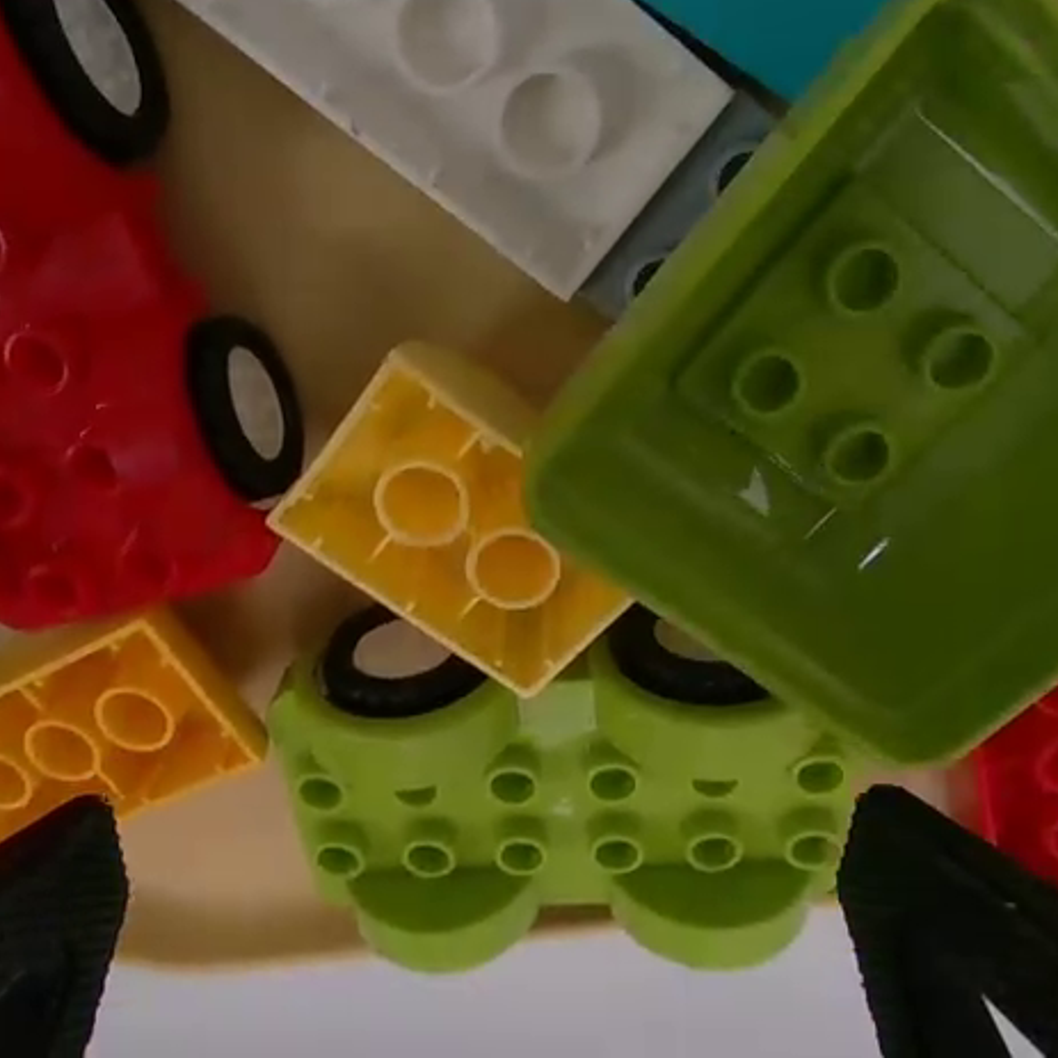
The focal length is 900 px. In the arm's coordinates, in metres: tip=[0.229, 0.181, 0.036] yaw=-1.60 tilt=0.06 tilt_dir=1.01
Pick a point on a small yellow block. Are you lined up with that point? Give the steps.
Small yellow block: at (421, 510)
Spot straight below the gripper: (499, 647)
Error right in the picture: about -0.011 m
Error up in the picture: about 0.021 m
Picture right, in the arm's axes = (cos(yaw), sin(yaw)) = (cos(-1.60), sin(-1.60)) = (-0.029, -1.000)
Picture up, in the arm's axes = (-sin(yaw), cos(yaw)) = (1.000, -0.029)
Move = error right * picture right + error up * picture up = -0.011 * (-0.029, -1.000) + 0.021 * (1.000, -0.029) = (0.021, 0.010) m
Goal = tip + move = (0.229, 0.181) + (0.021, 0.010) = (0.250, 0.191) m
Distance to move = sqrt(0.021^2 + 0.010^2) = 0.023 m
Lined up (within 0.02 m)? 0.023 >= 0.02, so no
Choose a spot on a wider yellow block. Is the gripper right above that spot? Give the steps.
Wider yellow block: at (81, 734)
Spot straight below the gripper: (499, 647)
Error right in the picture: about -0.069 m
Error up in the picture: about -0.021 m
Picture right, in the arm's axes = (cos(yaw), sin(yaw)) = (cos(-1.60), sin(-1.60)) = (-0.029, -1.000)
Picture up, in the arm's axes = (-sin(yaw), cos(yaw)) = (1.000, -0.029)
Move = error right * picture right + error up * picture up = -0.069 * (-0.029, -1.000) + (-0.021) * (1.000, -0.029) = (-0.019, 0.070) m
Goal = tip + move = (0.229, 0.181) + (-0.019, 0.070) = (0.210, 0.251) m
Distance to move = sqrt((-0.019)^2 + 0.070^2) = 0.073 m
Lined up (within 0.02 m)? 0.073 >= 0.02, so no
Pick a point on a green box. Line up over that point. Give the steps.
Green box: at (828, 533)
Spot straight below the gripper: (499, 647)
Error right in the picture: about 0.040 m
Error up in the picture: about 0.024 m
Picture right, in the arm's axes = (cos(yaw), sin(yaw)) = (cos(-1.60), sin(-1.60)) = (-0.029, -1.000)
Picture up, in the arm's axes = (-sin(yaw), cos(yaw)) = (1.000, -0.029)
Move = error right * picture right + error up * picture up = 0.040 * (-0.029, -1.000) + 0.024 * (1.000, -0.029) = (0.023, -0.041) m
Goal = tip + move = (0.229, 0.181) + (0.023, -0.041) = (0.252, 0.140) m
Distance to move = sqrt(0.023^2 + (-0.041)^2) = 0.047 m
Lined up to begin with (within 0.02 m)? 0.047 >= 0.02, so no
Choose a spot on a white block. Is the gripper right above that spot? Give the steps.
White block: at (442, 76)
Spot straight below the gripper: (499, 647)
Error right in the picture: about -0.007 m
Error up in the picture: about 0.076 m
Picture right, in the arm's axes = (cos(yaw), sin(yaw)) = (cos(-1.60), sin(-1.60)) = (-0.029, -1.000)
Picture up, in the arm's axes = (-sin(yaw), cos(yaw)) = (1.000, -0.029)
Move = error right * picture right + error up * picture up = -0.007 * (-0.029, -1.000) + 0.076 * (1.000, -0.029) = (0.076, 0.005) m
Goal = tip + move = (0.229, 0.181) + (0.076, 0.005) = (0.305, 0.186) m
Distance to move = sqrt(0.076^2 + 0.005^2) = 0.076 m
Lined up (within 0.02 m)? 0.076 >= 0.02, so no
